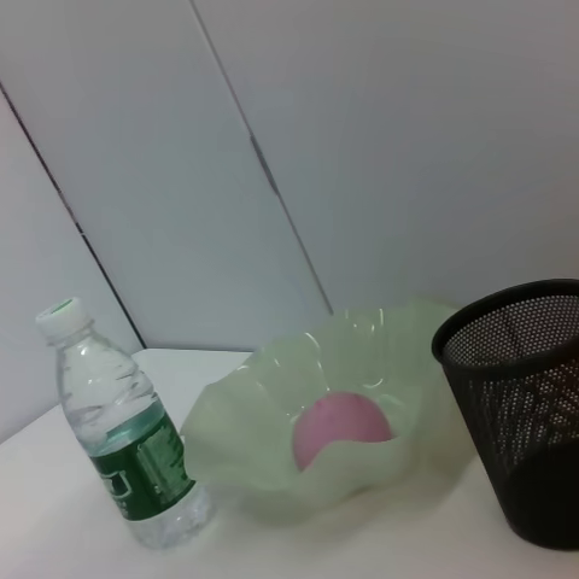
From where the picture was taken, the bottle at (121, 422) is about 47.0 cm away.
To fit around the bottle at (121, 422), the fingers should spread 5.7 cm.
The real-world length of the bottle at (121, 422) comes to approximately 17.9 cm.
